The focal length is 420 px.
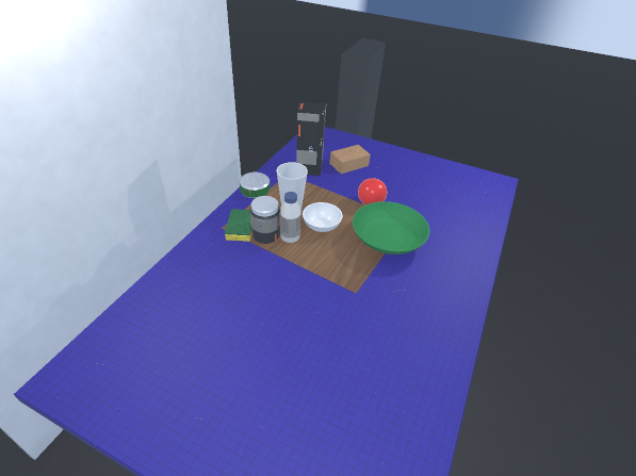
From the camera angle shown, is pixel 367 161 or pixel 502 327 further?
pixel 502 327

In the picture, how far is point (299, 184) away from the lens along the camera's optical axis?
107.9 centimetres

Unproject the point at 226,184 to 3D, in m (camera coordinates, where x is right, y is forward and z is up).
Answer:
(-0.384, 1.777, 0.223)

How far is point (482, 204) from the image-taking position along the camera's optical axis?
121.3 cm

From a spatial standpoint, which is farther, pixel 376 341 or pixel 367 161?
pixel 367 161

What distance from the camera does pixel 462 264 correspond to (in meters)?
1.030

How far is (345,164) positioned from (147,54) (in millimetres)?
634

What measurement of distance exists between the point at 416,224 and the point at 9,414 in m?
1.212

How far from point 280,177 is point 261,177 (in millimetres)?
147

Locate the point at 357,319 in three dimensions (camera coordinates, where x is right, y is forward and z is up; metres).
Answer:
(0.083, 0.890, -0.172)

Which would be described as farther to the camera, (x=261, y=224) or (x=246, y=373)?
(x=261, y=224)

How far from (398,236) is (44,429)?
1.212 m

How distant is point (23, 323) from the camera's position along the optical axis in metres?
1.088

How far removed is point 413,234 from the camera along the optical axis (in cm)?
108.2

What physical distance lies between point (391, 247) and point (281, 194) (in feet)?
1.030

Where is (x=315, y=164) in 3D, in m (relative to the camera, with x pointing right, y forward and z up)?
(-0.006, 1.254, 0.216)

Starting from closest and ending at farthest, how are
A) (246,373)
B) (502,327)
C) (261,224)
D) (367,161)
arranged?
1. (246,373)
2. (261,224)
3. (367,161)
4. (502,327)

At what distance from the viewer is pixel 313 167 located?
126.2cm

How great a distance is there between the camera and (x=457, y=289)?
0.970 meters

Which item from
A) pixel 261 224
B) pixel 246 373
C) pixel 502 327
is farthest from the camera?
pixel 502 327

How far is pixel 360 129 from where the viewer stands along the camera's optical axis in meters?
2.334

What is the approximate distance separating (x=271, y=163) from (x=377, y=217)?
40.2cm

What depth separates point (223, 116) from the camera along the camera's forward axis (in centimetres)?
159.8
